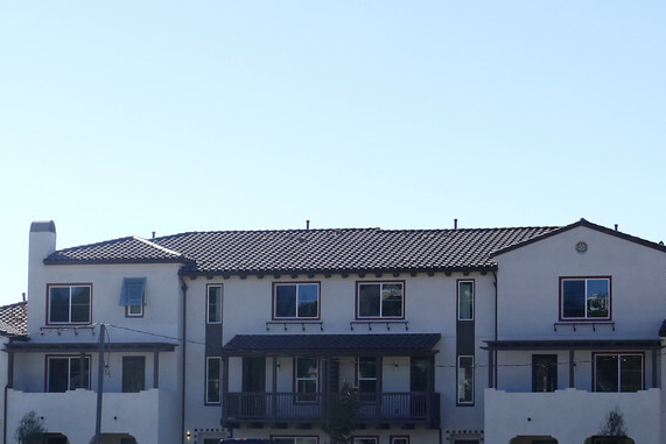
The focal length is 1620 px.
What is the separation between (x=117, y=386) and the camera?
209 feet

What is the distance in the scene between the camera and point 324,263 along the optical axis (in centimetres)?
6291

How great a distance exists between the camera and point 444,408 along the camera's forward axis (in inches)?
2383

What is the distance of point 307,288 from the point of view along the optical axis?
6292cm

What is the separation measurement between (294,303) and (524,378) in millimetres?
9648

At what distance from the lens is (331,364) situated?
6186 centimetres

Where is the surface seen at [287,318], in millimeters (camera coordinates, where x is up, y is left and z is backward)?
(-3754, 1757, -62875)

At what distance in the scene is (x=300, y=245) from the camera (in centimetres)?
6577

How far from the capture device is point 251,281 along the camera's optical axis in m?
63.4

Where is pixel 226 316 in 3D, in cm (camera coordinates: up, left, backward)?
(-369, 414, -6346)

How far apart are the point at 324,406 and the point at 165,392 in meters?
6.19

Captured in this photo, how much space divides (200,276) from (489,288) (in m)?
11.5

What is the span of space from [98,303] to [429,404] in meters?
14.0

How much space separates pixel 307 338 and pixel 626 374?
12102mm

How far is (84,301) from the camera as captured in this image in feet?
212

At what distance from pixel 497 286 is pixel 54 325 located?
17829mm

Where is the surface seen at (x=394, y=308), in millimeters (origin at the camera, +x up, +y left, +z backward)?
(-3302, -2364, -61892)

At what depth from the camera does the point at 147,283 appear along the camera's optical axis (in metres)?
63.8
